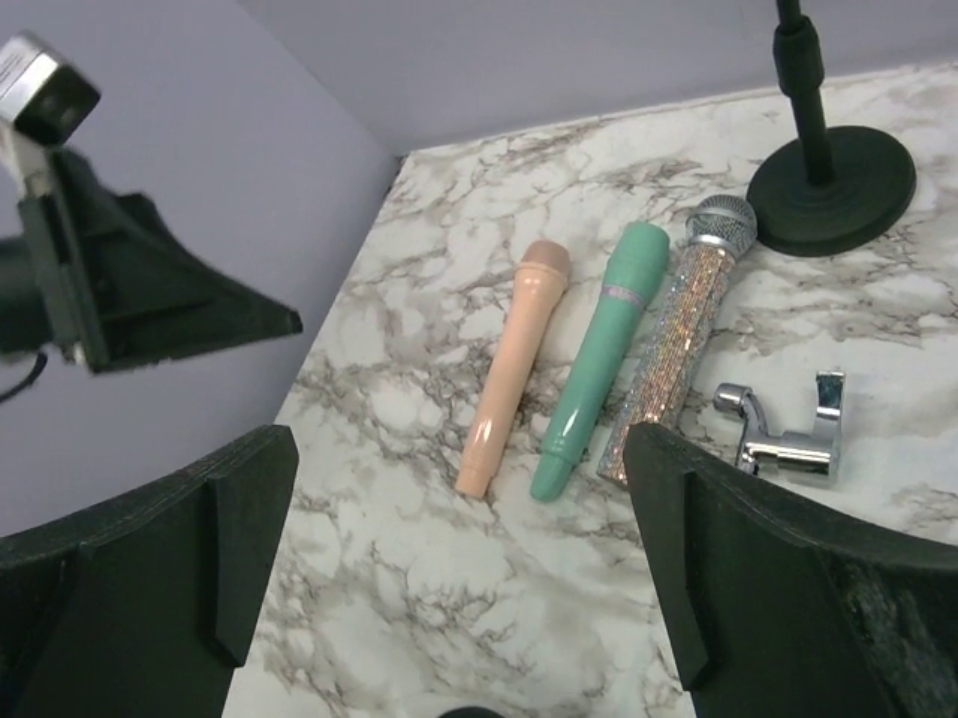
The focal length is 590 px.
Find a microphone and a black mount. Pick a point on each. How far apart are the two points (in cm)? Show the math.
Microphone: at (723, 225), depth ≈ 42.5 cm
Black mount: at (830, 193), depth ≈ 41.7 cm
Gap in the image plane ≈ 7.7 cm
Depth gap = 42.5 − 41.7 = 0.8 cm
Straight-line distance = √(gap in the image plane² + depth gap²) = √(7.7² + 0.8²) = 7.7 cm
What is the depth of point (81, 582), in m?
0.07
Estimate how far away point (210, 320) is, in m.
0.28
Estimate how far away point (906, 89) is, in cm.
43.9
